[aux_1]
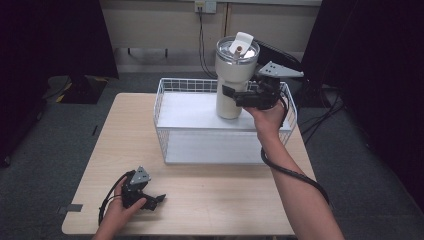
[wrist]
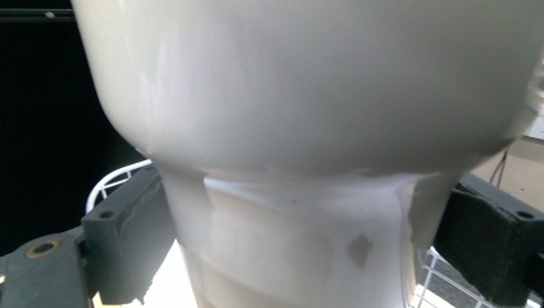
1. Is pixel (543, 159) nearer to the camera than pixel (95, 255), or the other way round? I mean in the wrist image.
pixel (95, 255)
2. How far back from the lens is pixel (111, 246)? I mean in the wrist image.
2.5 inches
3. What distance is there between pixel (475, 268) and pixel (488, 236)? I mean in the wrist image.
0.4 inches
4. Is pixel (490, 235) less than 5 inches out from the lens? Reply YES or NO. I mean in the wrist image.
YES
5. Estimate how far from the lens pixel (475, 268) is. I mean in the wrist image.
2.8 inches
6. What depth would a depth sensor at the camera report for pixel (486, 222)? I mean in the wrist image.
2.7 inches
